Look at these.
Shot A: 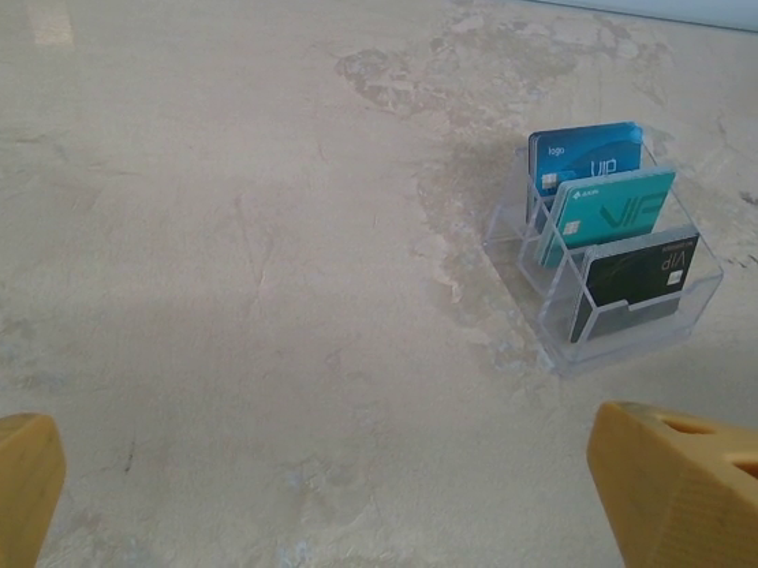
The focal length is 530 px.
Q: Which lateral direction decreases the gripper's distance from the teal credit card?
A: Right.
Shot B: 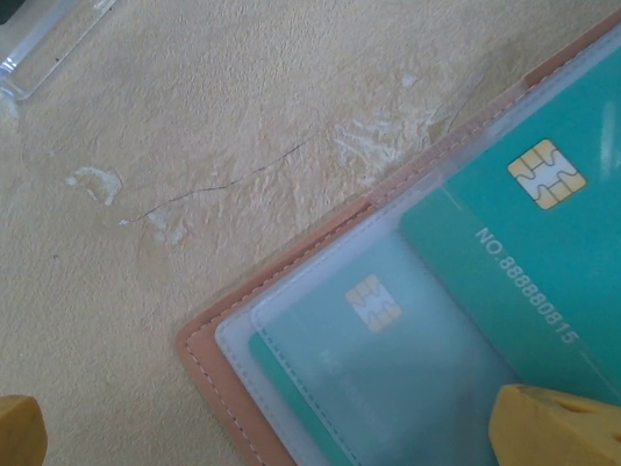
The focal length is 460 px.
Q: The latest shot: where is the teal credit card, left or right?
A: Right.
